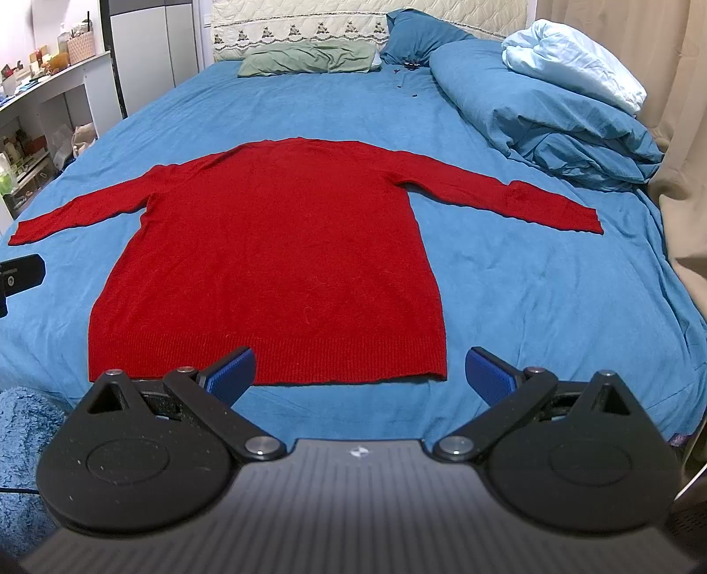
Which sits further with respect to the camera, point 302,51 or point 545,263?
point 302,51

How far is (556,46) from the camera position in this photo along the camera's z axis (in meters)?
0.520

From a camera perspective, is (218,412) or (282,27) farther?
(282,27)

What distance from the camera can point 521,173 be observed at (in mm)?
615

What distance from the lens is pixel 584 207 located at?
21.04 inches

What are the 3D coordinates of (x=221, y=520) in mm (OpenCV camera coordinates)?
(-21, 37, 39)

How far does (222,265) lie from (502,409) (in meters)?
0.415

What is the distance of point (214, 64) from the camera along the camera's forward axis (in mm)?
1381

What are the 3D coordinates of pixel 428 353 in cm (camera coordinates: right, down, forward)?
(7.1, 6.9, 32.2)

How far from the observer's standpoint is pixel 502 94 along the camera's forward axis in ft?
2.053

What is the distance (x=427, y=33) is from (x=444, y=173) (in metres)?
1.226

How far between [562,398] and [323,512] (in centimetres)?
7.4

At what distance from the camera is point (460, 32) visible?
128.5 centimetres

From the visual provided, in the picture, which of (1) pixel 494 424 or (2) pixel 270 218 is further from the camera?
(2) pixel 270 218

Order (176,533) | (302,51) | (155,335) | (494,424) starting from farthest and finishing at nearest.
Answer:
(302,51), (155,335), (494,424), (176,533)

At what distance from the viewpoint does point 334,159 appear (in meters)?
0.636

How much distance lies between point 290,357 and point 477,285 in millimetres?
244

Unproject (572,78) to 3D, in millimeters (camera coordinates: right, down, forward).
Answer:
(495, -477, 535)

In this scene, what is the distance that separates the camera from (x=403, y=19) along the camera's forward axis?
1244mm

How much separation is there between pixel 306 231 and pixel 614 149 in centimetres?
75.7

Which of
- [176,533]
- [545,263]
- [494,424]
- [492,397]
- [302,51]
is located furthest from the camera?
[302,51]

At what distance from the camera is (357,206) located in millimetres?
516

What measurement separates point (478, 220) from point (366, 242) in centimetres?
19.4
